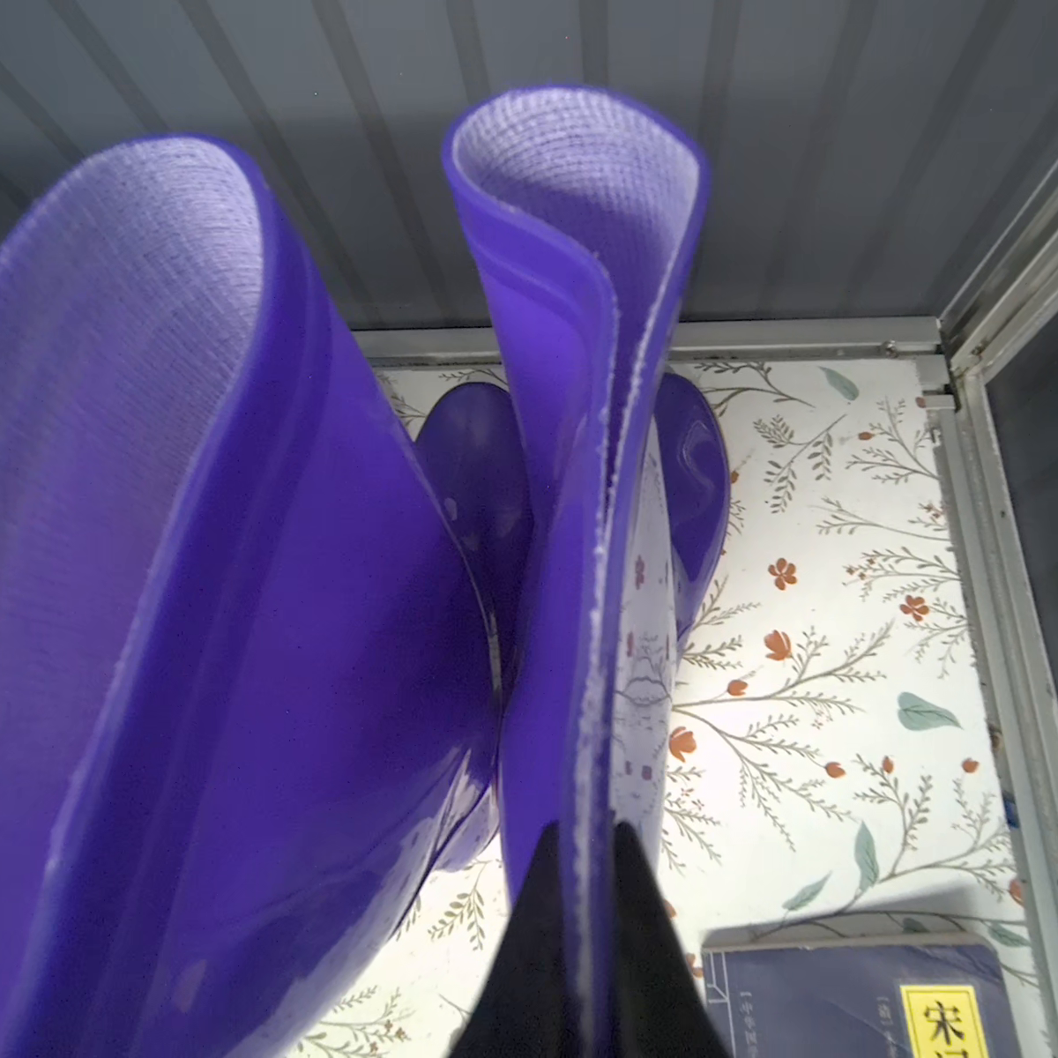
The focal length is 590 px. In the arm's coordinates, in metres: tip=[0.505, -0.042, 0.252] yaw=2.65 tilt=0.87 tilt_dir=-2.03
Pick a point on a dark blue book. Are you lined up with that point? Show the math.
Dark blue book: at (866, 997)
Going straight down, the gripper lands at: (615, 813)
Gap right in the picture ≈ 0.113 m
Gap up in the picture ≈ -0.070 m
Picture right, in the arm's axes = (cos(yaw), sin(yaw)) = (cos(2.65), sin(2.65)) = (-0.882, 0.472)
Picture up, in the arm's axes = (-sin(yaw), cos(yaw)) = (-0.472, -0.882)
Move = gap right × picture right + gap up × picture up = 0.113 × (-0.882, 0.472) + (-0.070) × (-0.472, -0.882) = (-0.067, 0.115) m
Goal = tip + move = (0.505, -0.042) + (-0.067, 0.115) = (0.438, 0.073) m
Length of the move = √((-0.067)² + 0.115²) = 0.133 m
Lined up (within 0.02 m)? 0.133 ≥ 0.02, so no
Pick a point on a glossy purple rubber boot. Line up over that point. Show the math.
Glossy purple rubber boot: at (137, 758)
Going straight down, the gripper lands at: (615, 813)
Gap right in the picture ≈ -0.058 m
Gap up in the picture ≈ 0.012 m
Picture right, in the arm's axes = (cos(yaw), sin(yaw)) = (cos(2.65), sin(2.65)) = (-0.882, 0.472)
Picture up, in the arm's axes = (-sin(yaw), cos(yaw)) = (-0.472, -0.882)
Move = gap right × picture right + gap up × picture up = -0.058 × (-0.882, 0.472) + 0.012 × (-0.472, -0.882) = (0.045, -0.038) m
Goal = tip + move = (0.505, -0.042) + (0.045, -0.038) = (0.550, -0.080) m
Length of the move = √(0.045² + (-0.038)²) = 0.059 m
Lined up before moving (within 0.02 m)? 0.059 ≥ 0.02, so no
